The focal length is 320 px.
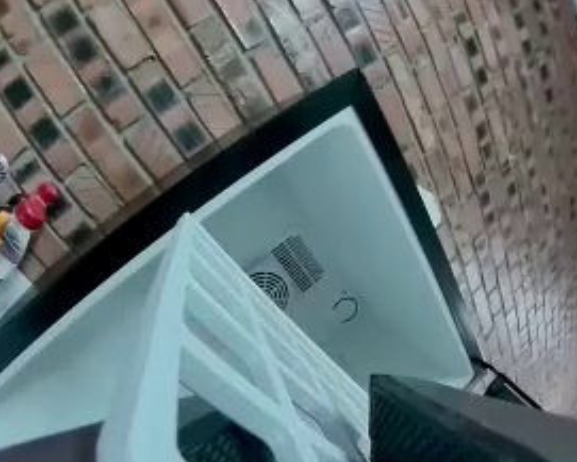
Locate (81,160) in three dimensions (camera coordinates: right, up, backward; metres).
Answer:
(-0.322, 0.108, -0.456)

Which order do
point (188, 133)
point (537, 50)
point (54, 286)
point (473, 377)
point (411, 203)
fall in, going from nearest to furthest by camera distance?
point (54, 286)
point (411, 203)
point (473, 377)
point (188, 133)
point (537, 50)

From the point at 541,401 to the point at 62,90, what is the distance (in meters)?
2.51

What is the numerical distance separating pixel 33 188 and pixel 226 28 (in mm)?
397

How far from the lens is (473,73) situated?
653 mm

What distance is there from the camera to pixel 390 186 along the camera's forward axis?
0.25 m

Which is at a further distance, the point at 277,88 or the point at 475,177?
the point at 475,177

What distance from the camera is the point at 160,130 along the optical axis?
0.49 meters

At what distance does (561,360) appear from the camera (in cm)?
140.3

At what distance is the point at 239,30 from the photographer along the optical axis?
479 mm

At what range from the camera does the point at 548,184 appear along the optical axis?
876 mm

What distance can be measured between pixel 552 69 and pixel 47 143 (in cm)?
127.8

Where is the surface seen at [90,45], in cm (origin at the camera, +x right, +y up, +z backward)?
(-30.3, 27.8, -41.3)

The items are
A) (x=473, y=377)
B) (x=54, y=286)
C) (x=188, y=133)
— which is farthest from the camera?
(x=188, y=133)

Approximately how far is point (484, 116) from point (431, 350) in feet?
2.03

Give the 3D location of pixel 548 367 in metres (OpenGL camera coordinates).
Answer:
(1.387, -0.746, -1.341)

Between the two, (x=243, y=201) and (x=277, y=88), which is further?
(x=277, y=88)

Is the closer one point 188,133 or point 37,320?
point 37,320

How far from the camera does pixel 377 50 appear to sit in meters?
0.56

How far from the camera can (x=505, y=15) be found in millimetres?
637

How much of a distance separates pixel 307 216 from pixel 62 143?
39.2 centimetres

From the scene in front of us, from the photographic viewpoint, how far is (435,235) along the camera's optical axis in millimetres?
276

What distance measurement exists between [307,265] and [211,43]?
383 millimetres
